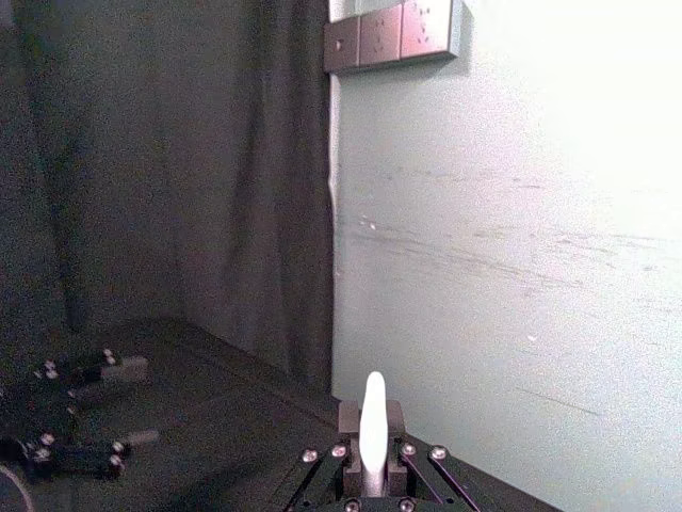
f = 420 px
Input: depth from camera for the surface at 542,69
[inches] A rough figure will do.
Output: 24 in
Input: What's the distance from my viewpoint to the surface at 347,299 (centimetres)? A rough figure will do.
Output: 91 cm
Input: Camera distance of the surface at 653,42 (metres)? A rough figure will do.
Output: 0.52 m
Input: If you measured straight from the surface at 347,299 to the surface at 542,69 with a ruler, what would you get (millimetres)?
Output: 552 mm
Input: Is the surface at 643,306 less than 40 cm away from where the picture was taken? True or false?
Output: false
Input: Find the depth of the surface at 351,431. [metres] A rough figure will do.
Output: 0.14 m
